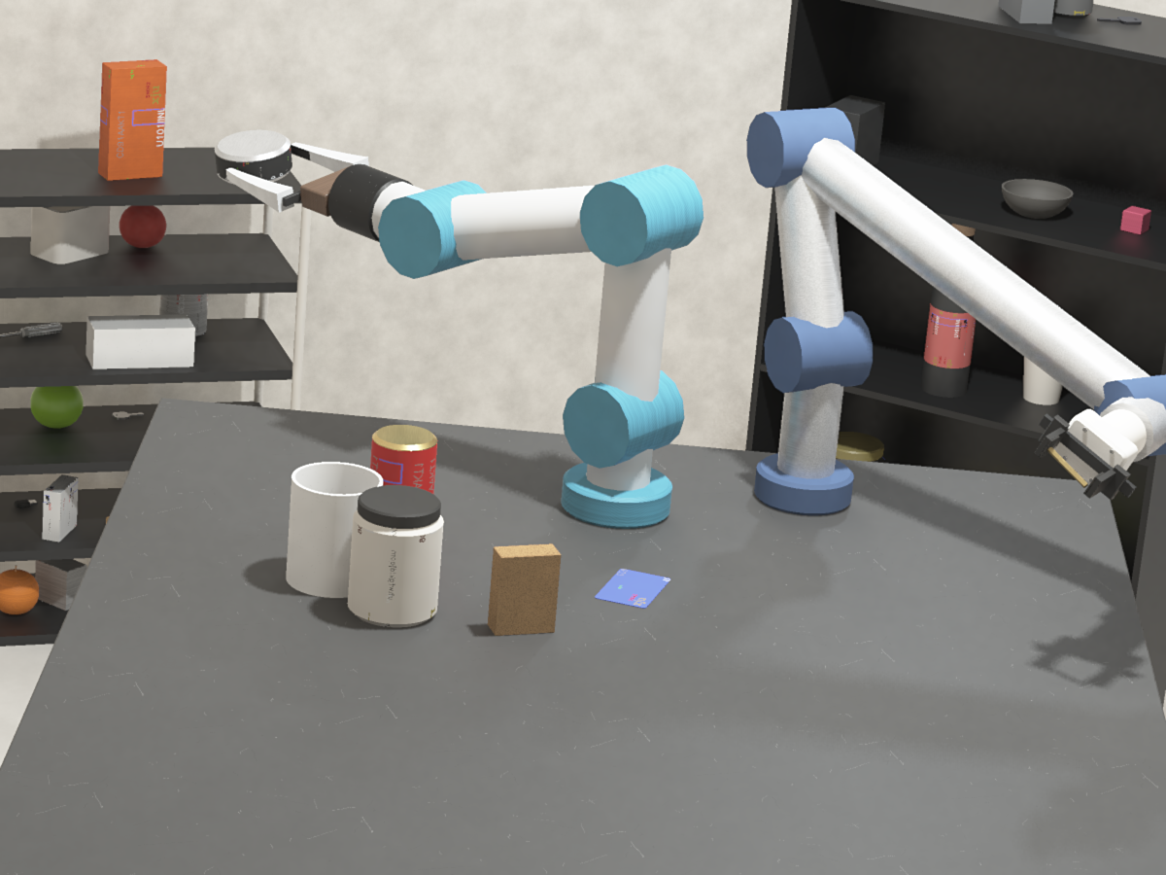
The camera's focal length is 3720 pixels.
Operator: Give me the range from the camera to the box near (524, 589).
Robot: 3.60 metres
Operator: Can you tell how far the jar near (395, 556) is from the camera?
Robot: 3.58 metres
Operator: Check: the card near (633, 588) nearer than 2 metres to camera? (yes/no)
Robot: no
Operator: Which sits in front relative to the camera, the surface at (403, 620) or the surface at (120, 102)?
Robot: the surface at (403, 620)
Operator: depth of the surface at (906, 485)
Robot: 4.08 metres
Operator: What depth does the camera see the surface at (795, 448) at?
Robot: 3.97 metres
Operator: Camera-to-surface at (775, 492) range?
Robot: 3.97 metres
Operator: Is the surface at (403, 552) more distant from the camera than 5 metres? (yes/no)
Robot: no
